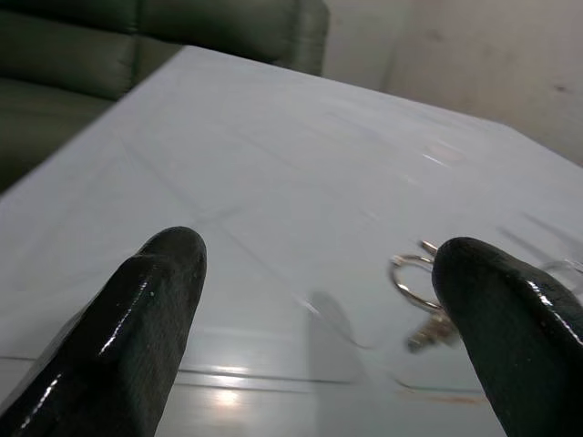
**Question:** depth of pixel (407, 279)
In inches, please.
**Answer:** 8.2 in.

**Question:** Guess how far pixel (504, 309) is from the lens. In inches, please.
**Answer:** 2.9 in.

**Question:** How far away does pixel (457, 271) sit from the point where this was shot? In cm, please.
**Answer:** 9.1 cm.

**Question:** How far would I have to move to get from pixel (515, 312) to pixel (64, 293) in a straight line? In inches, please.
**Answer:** 5.8 in.

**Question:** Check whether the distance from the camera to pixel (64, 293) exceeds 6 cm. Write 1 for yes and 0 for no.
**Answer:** 1

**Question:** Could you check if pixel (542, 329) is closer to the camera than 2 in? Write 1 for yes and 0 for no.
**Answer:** 0

